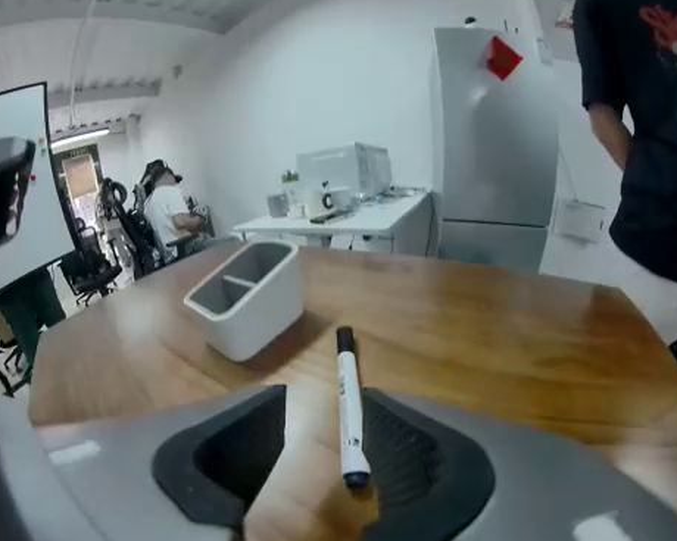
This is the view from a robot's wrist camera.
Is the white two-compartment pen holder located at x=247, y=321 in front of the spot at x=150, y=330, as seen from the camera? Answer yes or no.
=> Yes.
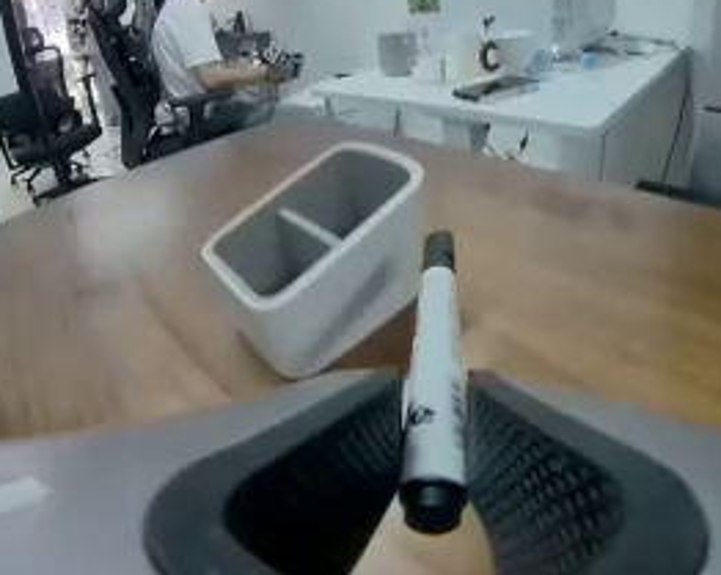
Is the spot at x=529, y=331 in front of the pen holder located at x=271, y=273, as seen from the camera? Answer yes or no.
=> Yes.
